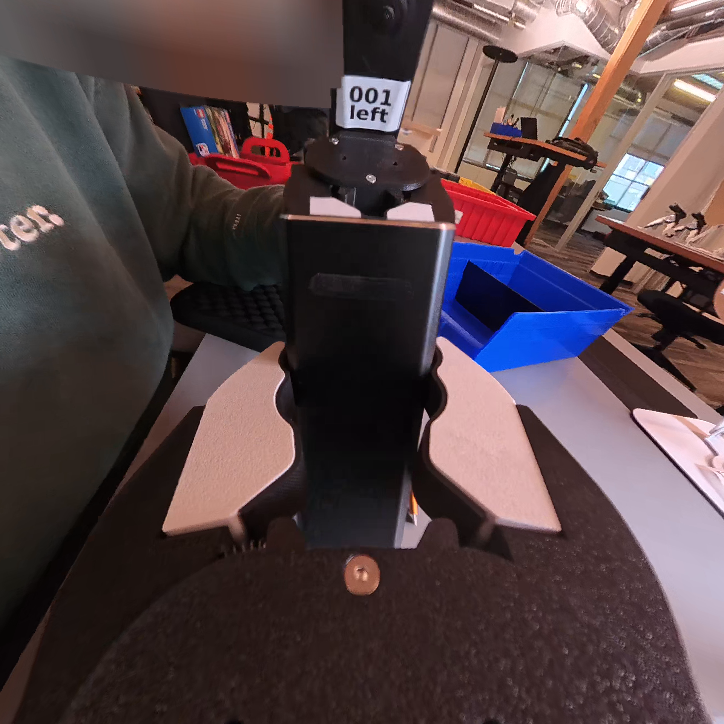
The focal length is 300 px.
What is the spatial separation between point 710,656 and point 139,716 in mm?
345

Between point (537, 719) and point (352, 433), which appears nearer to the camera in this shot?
point (537, 719)

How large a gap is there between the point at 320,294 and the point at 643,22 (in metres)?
5.260

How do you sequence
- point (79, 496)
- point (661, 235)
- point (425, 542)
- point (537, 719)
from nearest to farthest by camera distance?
point (537, 719) < point (425, 542) < point (79, 496) < point (661, 235)

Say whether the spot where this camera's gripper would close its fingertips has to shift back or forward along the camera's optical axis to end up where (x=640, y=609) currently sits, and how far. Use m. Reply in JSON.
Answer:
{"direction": "back", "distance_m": 0.095}

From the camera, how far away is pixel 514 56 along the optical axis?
3.383 meters

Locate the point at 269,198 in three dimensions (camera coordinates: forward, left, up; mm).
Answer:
(299, 91, 161)

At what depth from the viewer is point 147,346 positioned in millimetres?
241

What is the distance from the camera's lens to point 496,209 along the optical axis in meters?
0.832

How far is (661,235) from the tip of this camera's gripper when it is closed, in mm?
2650

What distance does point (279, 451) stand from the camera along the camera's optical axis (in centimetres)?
7.5

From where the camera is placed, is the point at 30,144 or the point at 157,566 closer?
the point at 157,566

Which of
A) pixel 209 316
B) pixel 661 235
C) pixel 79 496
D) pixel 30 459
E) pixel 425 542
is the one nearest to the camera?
pixel 425 542

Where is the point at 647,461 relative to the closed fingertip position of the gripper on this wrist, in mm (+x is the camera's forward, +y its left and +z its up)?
(199, -323, -121)

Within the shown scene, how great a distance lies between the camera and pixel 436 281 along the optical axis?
0.089 m

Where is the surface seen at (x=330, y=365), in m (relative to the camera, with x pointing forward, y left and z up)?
(0.103, 0.011, -0.001)

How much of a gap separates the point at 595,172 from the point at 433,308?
6647 millimetres

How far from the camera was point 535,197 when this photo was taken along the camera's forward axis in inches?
126.77

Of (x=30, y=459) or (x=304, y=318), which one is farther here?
(x=30, y=459)

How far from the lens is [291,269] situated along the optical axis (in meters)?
0.089

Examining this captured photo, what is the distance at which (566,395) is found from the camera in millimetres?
409

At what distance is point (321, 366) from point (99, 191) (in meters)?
0.243

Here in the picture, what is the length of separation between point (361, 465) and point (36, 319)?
0.188m

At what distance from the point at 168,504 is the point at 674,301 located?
2904 mm

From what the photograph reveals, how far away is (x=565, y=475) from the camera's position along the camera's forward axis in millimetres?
70

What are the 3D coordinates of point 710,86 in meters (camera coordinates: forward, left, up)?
(3.797, -4.353, 3.448)

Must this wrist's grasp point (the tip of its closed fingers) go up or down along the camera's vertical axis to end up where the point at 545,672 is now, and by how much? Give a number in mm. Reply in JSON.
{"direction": "down", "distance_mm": 49}
